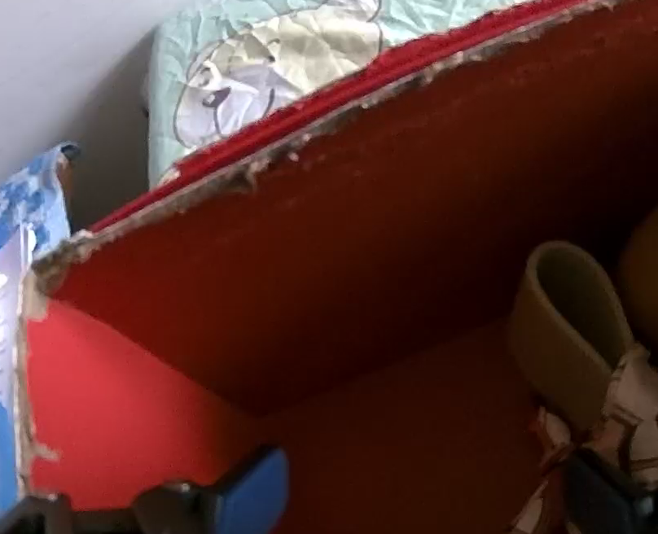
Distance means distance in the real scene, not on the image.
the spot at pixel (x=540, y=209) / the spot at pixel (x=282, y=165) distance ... 8.5 cm
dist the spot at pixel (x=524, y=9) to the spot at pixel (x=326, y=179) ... 6.4 cm
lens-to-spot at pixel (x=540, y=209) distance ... 18.1 cm
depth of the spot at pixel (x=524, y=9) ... 12.9 cm
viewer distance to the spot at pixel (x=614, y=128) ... 15.8 cm
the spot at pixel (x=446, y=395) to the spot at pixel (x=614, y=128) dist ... 11.9 cm
